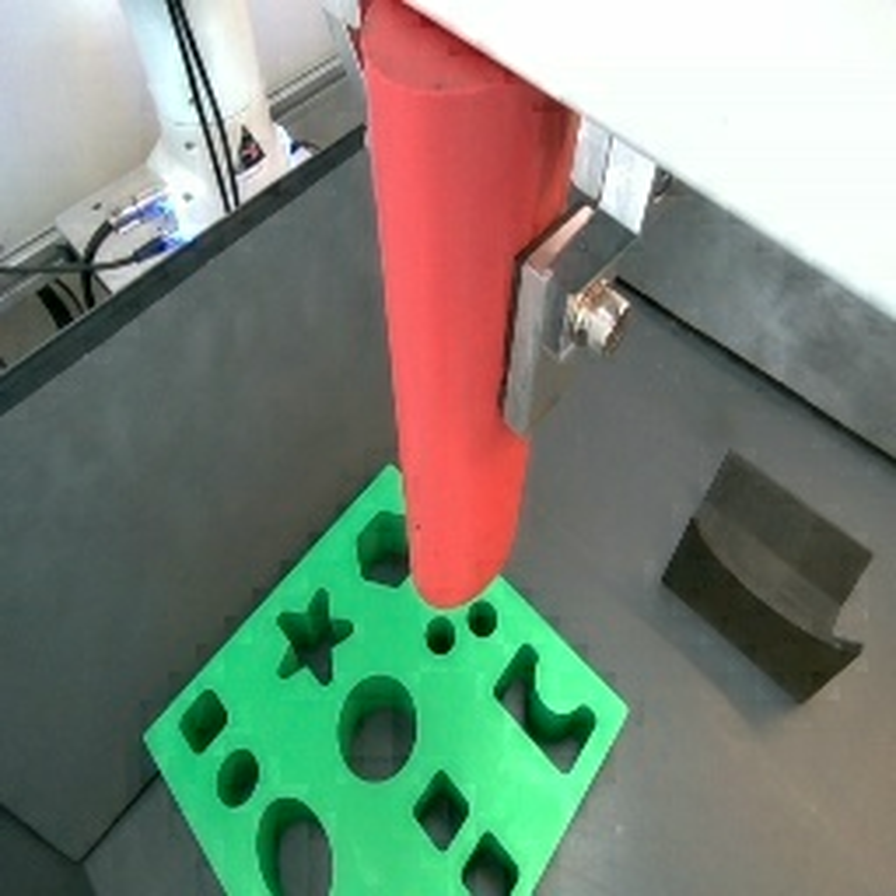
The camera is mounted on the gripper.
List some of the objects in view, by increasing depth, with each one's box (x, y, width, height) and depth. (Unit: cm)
- green shape sorting board: [147, 469, 479, 427]; 35.3 cm
- black curved block: [662, 455, 210, 245]; 45.9 cm

